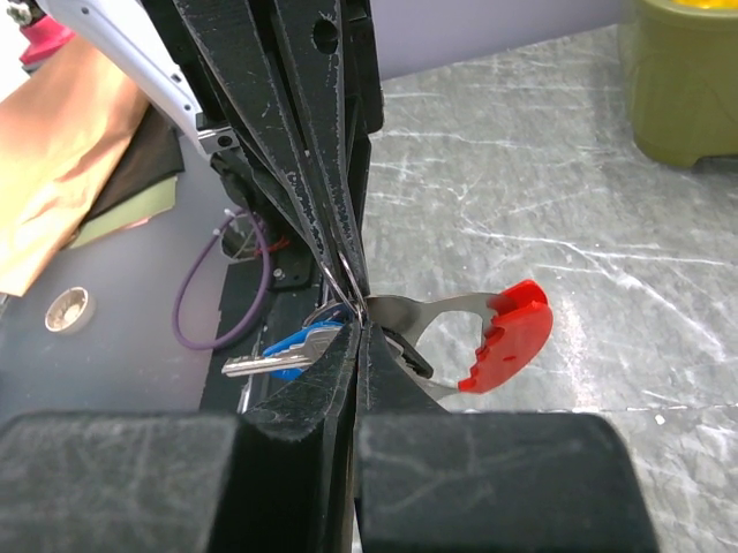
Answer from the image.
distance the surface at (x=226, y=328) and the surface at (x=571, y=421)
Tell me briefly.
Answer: Looks like 0.504 meters.
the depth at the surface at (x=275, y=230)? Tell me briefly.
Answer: Close to 0.531 meters.
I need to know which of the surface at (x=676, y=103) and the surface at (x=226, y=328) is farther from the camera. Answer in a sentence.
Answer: The surface at (x=226, y=328) is deeper.
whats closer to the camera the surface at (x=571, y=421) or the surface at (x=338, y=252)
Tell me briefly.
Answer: Going with the surface at (x=571, y=421).
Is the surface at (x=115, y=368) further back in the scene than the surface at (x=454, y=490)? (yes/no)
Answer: Yes
